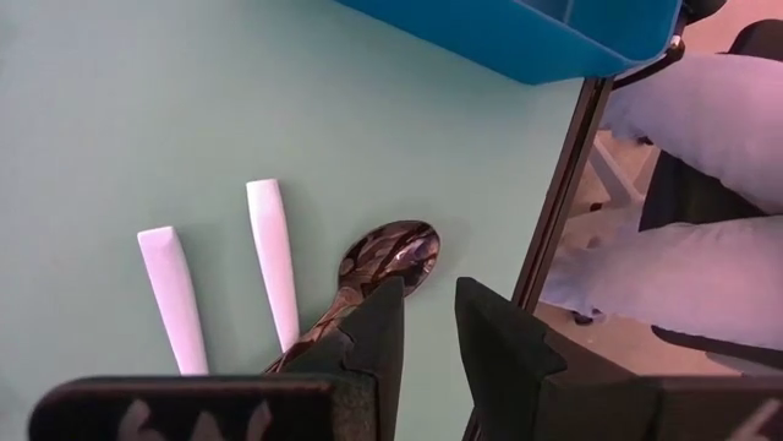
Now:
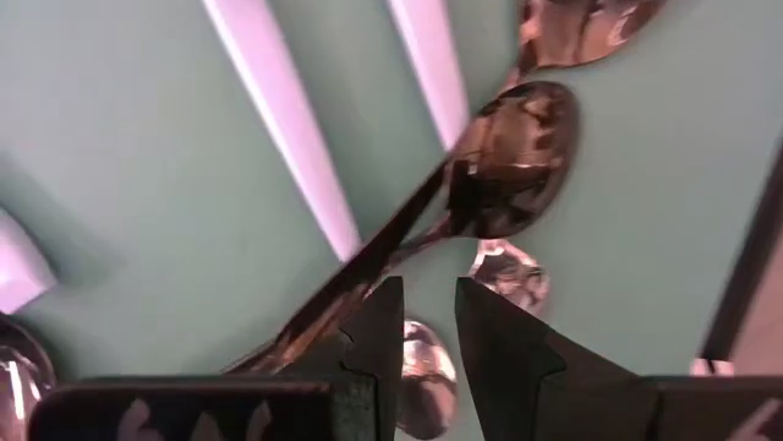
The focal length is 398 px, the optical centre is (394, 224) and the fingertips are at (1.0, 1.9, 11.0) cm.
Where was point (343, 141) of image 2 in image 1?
[215, 338]
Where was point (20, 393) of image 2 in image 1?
out of view
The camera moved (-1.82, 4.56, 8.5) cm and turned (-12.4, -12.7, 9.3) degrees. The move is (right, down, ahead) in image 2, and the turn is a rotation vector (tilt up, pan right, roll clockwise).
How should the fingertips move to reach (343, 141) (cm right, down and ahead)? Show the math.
Same point in image 1: (215, 338)
Lens distortion: small
Corrected for the turn = (215, 338) rotated by (12.4, 12.7, -9.3) degrees = (329, 262)
Parallax in y = 262 − 141 = 121 px
Pixels from centre = 262 − 224 = 38 px
Depth = (focal length × move down − pixels from centre × move ahead) ÷ parallax = (398 × 4.56 − 38 × 8.5) ÷ 121 = (1814.88 − 323) ÷ 121 = 1491.88 ÷ 121 = 12.3 cm
Right of the camera = (x − centre x) × depth ÷ focal length = (343 − 394) × 12.3 ÷ 398 = -1.6 cm
Down from the camera = (y − centre y) × depth ÷ focal length = (141 − 224) × 12.3 ÷ 398 = -2.6 cm
Offset = (right, down, depth) − fingertips = (-1.6, -2.6, 12.3) − (1.0, 1.9, 11.0) = (-2.6, -4.5, 1.3) cm
Between the fingers? no
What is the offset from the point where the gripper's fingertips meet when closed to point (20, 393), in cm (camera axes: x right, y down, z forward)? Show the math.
Same point in image 1: out of view, so can't triangulate
Depth ≈ 12.2 cm
Right of the camera = (x − centre x) × depth ÷ focal length = (20 − 394) × 12.2 ÷ 398 = -11.5 cm
Down from the camera = (y − centre y) × depth ÷ focal length = (393 − 224) × 12.2 ÷ 398 = 5.2 cm
Offset = (right, down, depth) − fingertips = (-11.5, 5.2, 12.2) − (1.0, 1.9, 11.0) = (-12.5, 3.3, 1.2) cm
Between the fingers? no
